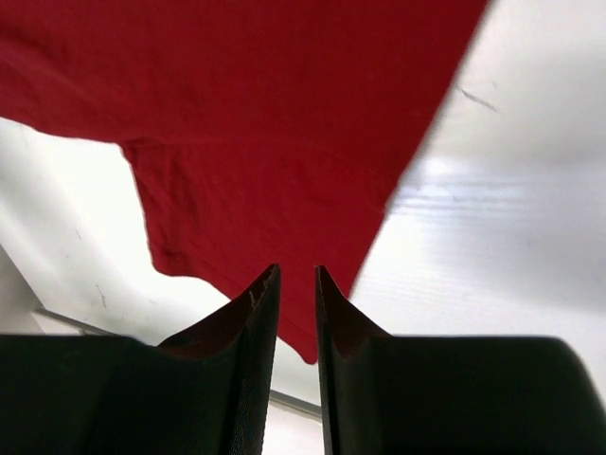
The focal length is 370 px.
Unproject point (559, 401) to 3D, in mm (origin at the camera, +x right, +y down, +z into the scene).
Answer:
(21, 15, 31)

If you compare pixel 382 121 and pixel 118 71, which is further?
pixel 118 71

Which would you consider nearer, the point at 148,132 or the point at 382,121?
the point at 382,121

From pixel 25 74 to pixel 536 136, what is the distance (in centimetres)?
37.2

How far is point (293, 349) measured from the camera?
307 millimetres

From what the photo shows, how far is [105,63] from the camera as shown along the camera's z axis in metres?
0.246

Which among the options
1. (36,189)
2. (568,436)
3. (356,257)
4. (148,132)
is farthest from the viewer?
(36,189)

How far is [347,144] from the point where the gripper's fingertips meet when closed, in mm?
72

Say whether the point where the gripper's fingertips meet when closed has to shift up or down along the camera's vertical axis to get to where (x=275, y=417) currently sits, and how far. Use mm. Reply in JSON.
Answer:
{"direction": "down", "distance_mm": 177}

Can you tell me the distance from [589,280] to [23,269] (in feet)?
2.475

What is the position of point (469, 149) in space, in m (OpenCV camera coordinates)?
(0.068, -0.033, 0.160)

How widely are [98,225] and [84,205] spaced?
24mm

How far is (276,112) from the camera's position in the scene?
0.195 m

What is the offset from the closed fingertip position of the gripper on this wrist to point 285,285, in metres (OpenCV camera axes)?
(-0.013, 0.025, 0.121)

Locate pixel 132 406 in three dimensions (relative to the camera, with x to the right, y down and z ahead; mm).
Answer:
(-17, 17, 35)

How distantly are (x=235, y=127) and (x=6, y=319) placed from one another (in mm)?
716

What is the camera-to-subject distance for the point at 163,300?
391mm

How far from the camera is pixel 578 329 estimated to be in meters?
0.175

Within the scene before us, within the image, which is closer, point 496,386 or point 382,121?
point 496,386

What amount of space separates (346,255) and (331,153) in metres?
0.066

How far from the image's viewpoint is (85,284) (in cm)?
49.0

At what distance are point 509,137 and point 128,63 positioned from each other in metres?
0.225

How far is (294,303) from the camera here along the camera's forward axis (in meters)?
0.274

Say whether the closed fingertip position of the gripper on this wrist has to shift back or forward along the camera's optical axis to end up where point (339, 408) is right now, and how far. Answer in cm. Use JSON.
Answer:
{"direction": "back", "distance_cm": 9.6}

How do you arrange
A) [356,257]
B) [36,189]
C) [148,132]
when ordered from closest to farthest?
1. [356,257]
2. [148,132]
3. [36,189]

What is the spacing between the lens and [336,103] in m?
0.176

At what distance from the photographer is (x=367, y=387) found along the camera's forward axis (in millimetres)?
32
